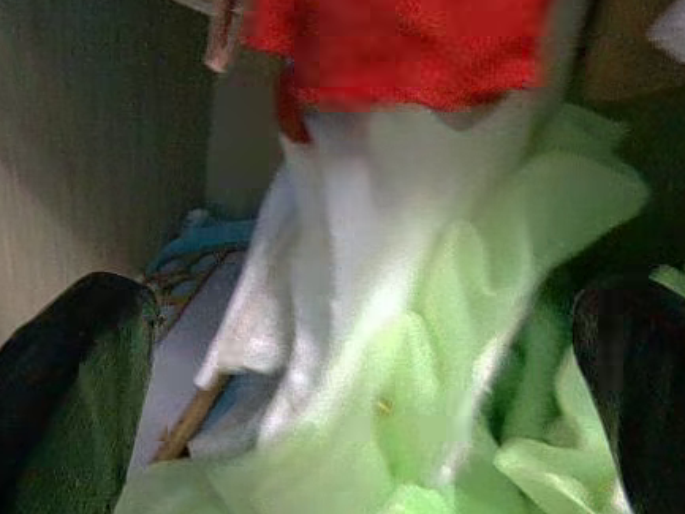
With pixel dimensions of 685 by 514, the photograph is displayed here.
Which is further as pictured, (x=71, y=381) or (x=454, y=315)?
(x=454, y=315)

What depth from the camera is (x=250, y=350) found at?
248 mm

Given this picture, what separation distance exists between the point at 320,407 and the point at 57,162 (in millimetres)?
414

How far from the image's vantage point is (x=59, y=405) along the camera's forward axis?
0.211ft

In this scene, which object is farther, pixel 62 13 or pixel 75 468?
pixel 62 13

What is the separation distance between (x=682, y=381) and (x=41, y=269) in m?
0.58

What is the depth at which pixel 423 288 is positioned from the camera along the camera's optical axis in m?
0.22

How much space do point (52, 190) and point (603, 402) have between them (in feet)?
1.77

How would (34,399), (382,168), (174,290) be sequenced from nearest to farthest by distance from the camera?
(34,399) → (382,168) → (174,290)

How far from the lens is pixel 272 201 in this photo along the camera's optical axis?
0.706 feet

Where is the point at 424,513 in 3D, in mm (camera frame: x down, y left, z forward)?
(112, -36, 281)

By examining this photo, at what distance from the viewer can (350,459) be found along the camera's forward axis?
0.23 m

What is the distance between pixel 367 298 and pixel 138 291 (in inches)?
4.91

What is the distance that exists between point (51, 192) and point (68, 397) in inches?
20.98

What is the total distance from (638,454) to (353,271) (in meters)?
0.13

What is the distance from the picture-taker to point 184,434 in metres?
0.48

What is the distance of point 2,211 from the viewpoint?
1.665 ft

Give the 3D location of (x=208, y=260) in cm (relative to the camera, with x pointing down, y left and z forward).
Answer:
(0.3, 14.5, 68.8)

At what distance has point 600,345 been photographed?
96mm

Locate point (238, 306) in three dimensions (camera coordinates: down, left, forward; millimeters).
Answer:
(18, 38, 230)

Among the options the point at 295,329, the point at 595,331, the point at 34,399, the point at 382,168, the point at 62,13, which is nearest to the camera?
the point at 34,399

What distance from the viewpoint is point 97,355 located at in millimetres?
73

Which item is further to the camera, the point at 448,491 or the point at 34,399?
the point at 448,491
